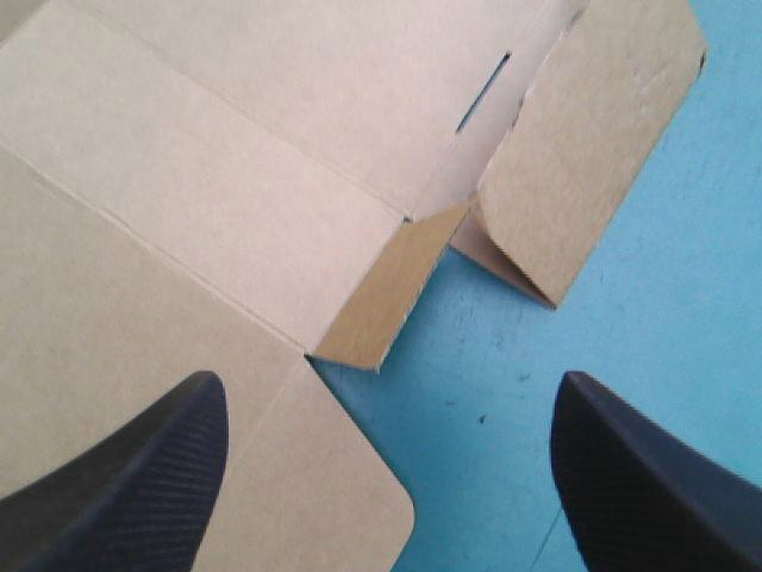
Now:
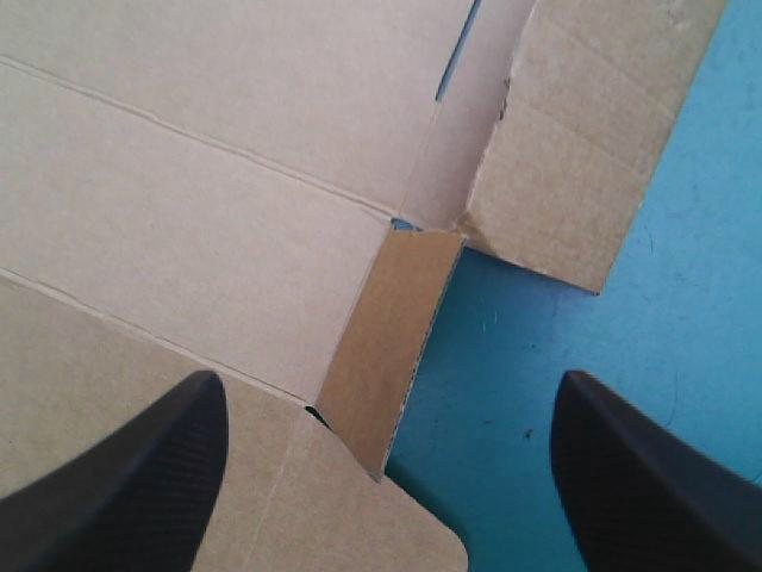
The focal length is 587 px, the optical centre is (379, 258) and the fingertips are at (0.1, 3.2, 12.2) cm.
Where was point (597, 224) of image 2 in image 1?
[563, 243]
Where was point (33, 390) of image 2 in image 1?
[66, 300]
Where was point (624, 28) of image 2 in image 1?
[605, 94]
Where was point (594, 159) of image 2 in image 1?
[570, 188]
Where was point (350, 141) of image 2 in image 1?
[384, 151]
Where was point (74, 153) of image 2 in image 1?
[158, 112]
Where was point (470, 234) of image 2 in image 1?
[475, 207]
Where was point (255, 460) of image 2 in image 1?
[249, 396]
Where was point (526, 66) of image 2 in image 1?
[537, 93]
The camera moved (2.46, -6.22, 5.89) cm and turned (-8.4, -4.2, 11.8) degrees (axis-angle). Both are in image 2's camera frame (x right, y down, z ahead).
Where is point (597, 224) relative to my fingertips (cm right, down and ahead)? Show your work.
Same point in image 1: (563, 243)
Lens distortion: small
Without the rotation = (563, 243) rotated by (8.4, 4.2, -11.8) degrees = (599, 111)
Parallax in y = 111 - 224 = -113 px
Pixels from centre = 111 - 258 = -147 px
Depth = (focal length * move down - pixels from centre * move ahead) / parallax = (587 * (-6.22) - (-147) * 5.89) / (-113) = (-3651.14 - (-865.83)) / (-113) = -2785.31 / (-113) = 24.6 cm
Right of the camera = (x - centre x) * depth / focal length = (597 - 379) * 24.6 / 587 = 9.1 cm
Down from the camera = (y - centre y) * depth / focal length = (224 - 258) * 24.6 / 587 = -1.4 cm
From the fingertips = (right, down, depth) - fingertips = (9.1, -1.4, 24.6) - (0.1, 3.2, 12.2) = (9.0, -4.6, 12.4) cm
If I closed now, would that point be between the fingertips? no
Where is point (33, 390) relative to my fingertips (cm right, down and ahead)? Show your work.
Same point in image 1: (66, 300)
Lens distortion: small
Without the rotation = (66, 300) rotated by (8.4, 4.2, -11.8) degrees = (127, 271)
Parallax in y = 271 - 390 = -119 px
Pixels from centre = 271 - 258 = 13 px
Depth = (focal length * move down - pixels from centre * move ahead) / parallax = (587 * (-6.22) - 13 * 5.89) / (-119) = (-3651.14 - 76.57) / (-119) = -3727.71 / (-119) = 31.3 cm
Right of the camera: about -18.2 cm
Down from the camera: about 6.9 cm
From the fingertips = (right, down, depth) - fingertips = (-18.2, 6.9, 31.3) - (0.1, 3.2, 12.2) = (-18.3, 3.7, 19.1) cm
If I closed now, would that point be between the fingertips? no
